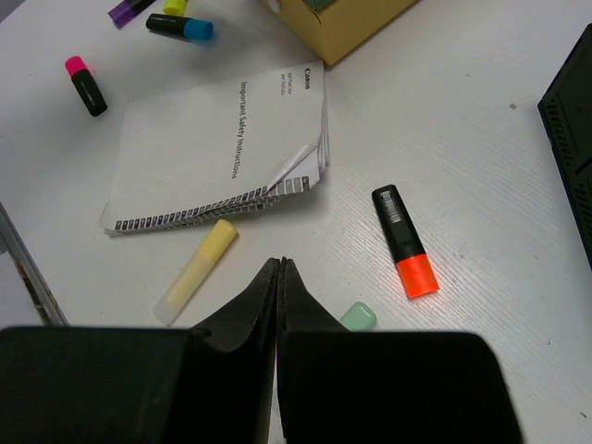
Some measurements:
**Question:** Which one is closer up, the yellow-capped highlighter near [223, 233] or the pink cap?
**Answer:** The yellow-capped highlighter

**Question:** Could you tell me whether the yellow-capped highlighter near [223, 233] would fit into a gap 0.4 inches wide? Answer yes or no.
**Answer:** No

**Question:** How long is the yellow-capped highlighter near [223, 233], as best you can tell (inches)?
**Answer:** Around 4.7 inches

